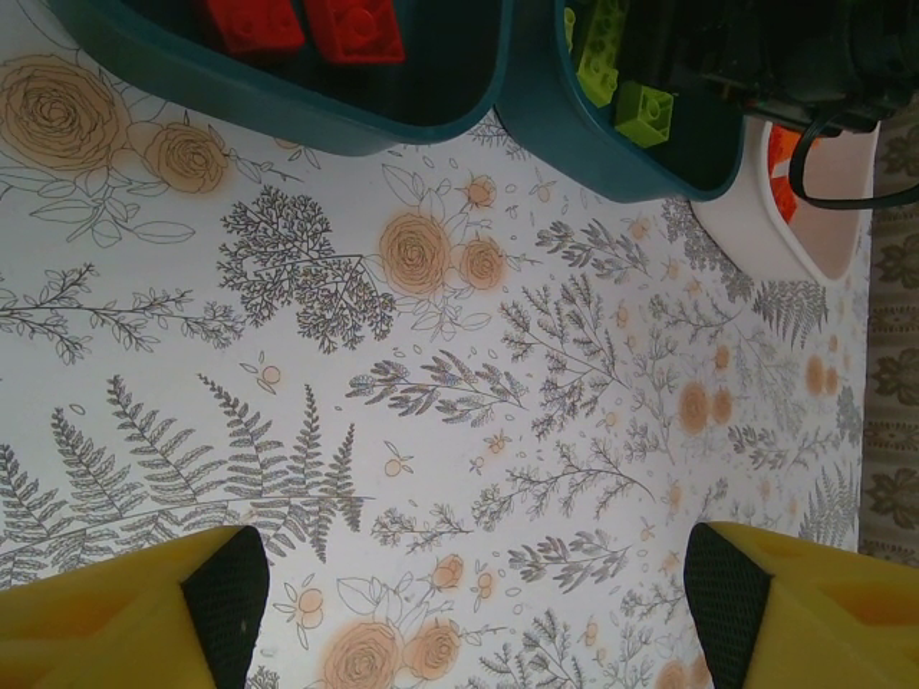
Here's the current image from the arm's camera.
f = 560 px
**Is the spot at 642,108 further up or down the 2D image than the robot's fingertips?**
up

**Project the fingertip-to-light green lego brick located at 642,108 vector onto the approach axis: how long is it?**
approximately 30.2 cm

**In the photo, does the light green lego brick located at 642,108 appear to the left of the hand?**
no

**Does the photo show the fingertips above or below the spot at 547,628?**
above

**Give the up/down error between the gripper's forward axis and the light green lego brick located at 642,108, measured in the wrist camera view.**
5.4 cm up

